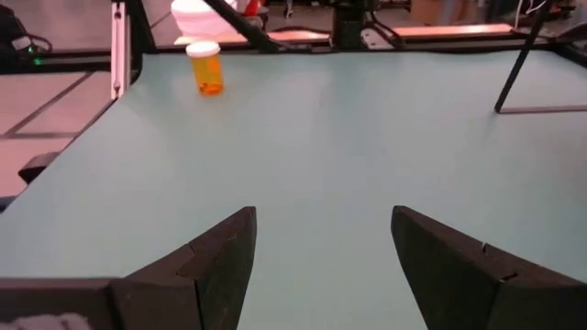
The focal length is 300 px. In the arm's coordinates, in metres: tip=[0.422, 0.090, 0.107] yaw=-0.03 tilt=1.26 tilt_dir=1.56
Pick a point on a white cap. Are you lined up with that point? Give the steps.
White cap: at (203, 49)
Going straight down, the gripper lands: below the picture
Offset right in the picture ≈ -0.138 m
Offset up in the picture ≈ 0.345 m
Picture right, in the arm's axes = (cos(yaw), sin(yaw)) = (cos(-0.03), sin(-0.03)) = (1.000, -0.030)
Picture up, in the arm's axes = (-sin(yaw), cos(yaw)) = (0.030, 1.000)
Move = offset right * picture right + offset up * picture up = -0.138 * (1.000, -0.030) + 0.345 * (0.030, 1.000) = (-0.128, 0.349) m
Goal = tip + move = (0.422, 0.090) + (-0.128, 0.349) = (0.294, 0.439) m
Distance to move = sqrt((-0.128)^2 + 0.349^2) = 0.372 m
Lined up (within 0.02 m)? 0.372 >= 0.02, so no
